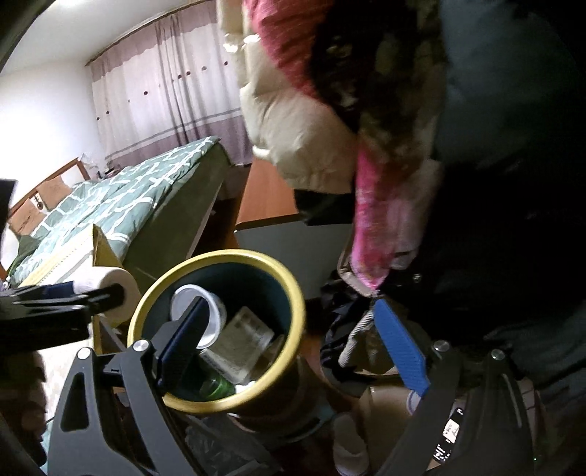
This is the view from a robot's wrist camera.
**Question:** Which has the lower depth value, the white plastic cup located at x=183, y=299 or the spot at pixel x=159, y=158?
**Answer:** the white plastic cup located at x=183, y=299

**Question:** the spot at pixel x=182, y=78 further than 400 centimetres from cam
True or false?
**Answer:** false

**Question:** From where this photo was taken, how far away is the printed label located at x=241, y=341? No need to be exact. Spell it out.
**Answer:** thirty-two centimetres

